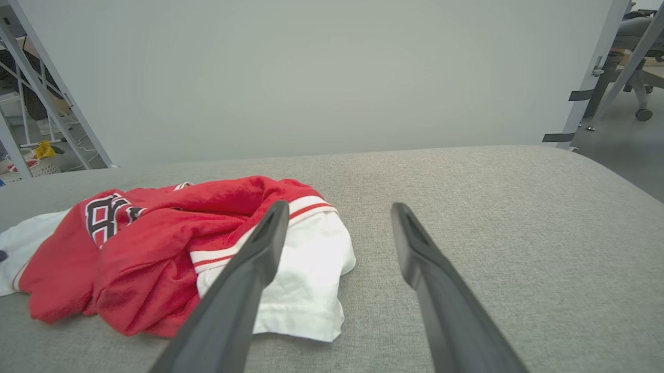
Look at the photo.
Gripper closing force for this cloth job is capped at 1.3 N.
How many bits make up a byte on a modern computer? Eight bits
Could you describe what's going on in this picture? A crumpled red and white garment lies on the left side of a grey, fabric-like surface, with two dark gripper fingers reaching in from the bottom. Behind the surface stands a plain pale panel, and parts of a room show at either side of it.
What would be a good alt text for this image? A robot gripper hovers over a grey surface beside a rumpled red and white garment.
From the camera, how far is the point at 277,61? 52.4 cm
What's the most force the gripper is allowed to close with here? The gripper's closing force is capped at 1.3 N.
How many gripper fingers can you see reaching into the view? Two
